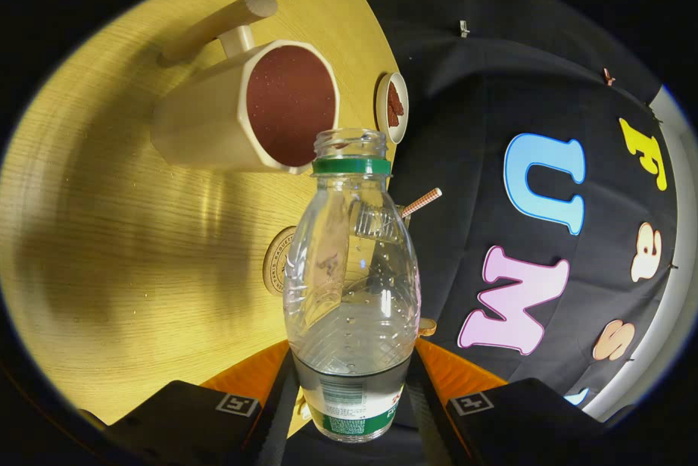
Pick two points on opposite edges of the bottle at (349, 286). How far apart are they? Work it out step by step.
Actual size ≈ 5.8 cm
Endpoints: (283, 286), (419, 286)
Size in the image = 419 - 283 = 136 px
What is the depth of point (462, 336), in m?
0.63
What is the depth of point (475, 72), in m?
0.58
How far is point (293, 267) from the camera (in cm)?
9.7
